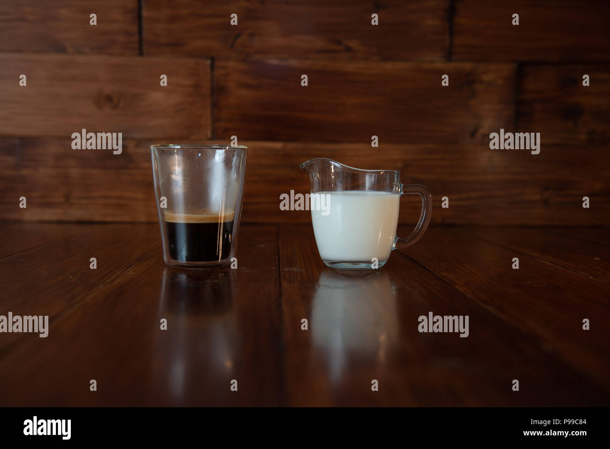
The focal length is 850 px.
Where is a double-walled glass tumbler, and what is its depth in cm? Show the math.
Position in the image: (198, 202)
Opposite edges: (197, 146), (199, 266)
Span in pixels = √((199 - 197)² + (266 - 146)²) = 120 px
True span ≈ 9.4 cm
Distance = focal length · true span / span in pixels = 850 · 9.4 / 120 = 66.6 cm
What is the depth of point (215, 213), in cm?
65.8
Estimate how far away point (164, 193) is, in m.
0.659
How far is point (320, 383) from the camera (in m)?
0.438
